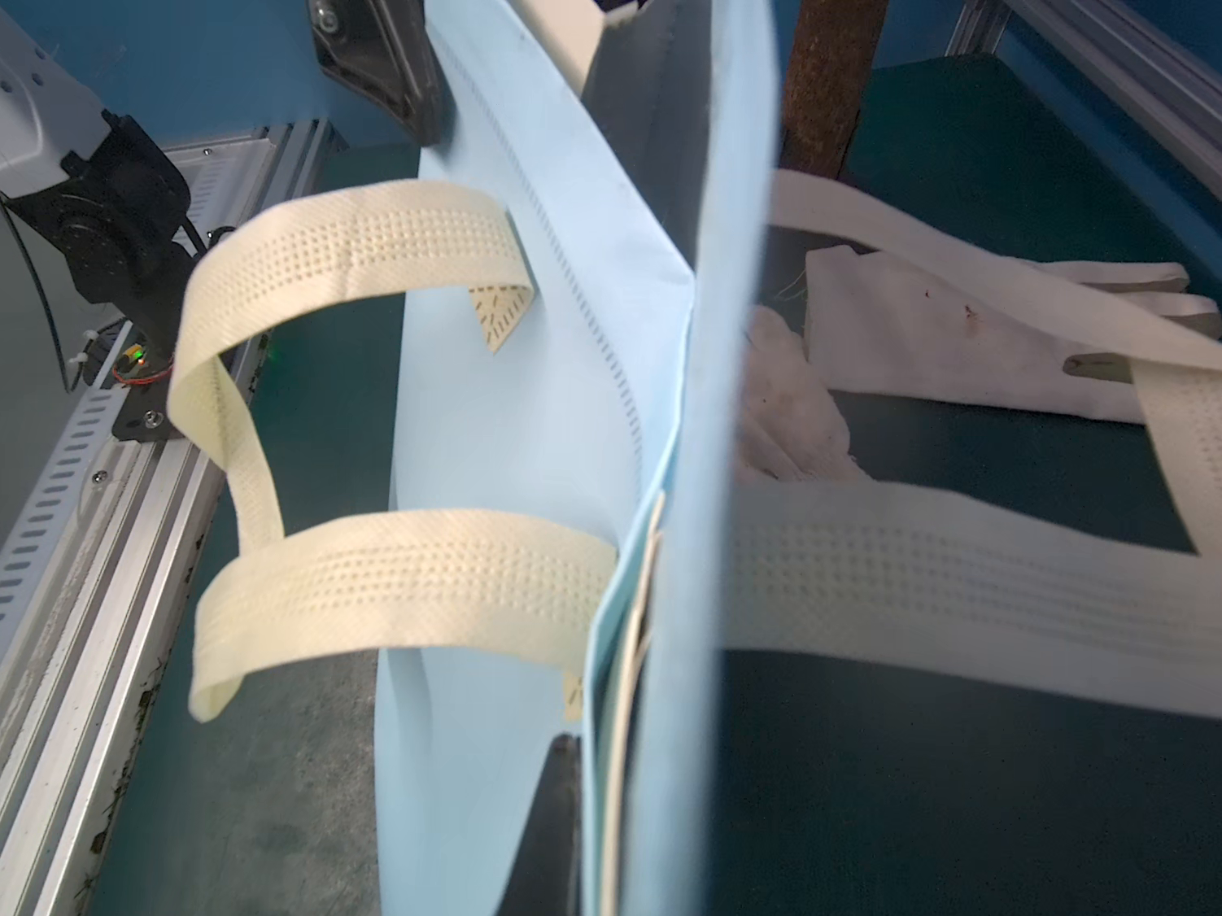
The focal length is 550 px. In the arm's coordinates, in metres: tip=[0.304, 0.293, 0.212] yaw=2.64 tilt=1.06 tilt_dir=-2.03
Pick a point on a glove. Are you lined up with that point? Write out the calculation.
Glove: at (973, 338)
Where the gripper would land, going straight down: (601, 832)
Error right in the image ≈ 0.261 m
Error up in the image ≈ 0.269 m
Image right, in the arm's axes = (cos(yaw), sin(yaw)) = (cos(2.64), sin(2.64)) = (-0.877, 0.481)
Image up, in the arm's axes = (-sin(yaw), cos(yaw)) = (-0.481, -0.877)
Move = error right × image right + error up × image up = 0.261 × (-0.877, 0.481) + 0.269 × (-0.481, -0.877) = (-0.358, -0.110) m
Goal = tip + move = (0.304, 0.293) + (-0.358, -0.110) = (-0.054, 0.183) m
Length of the move = √((-0.358)² + (-0.110)²) = 0.375 m
Lined up (within 0.02 m)? 0.375 ≥ 0.02, so no
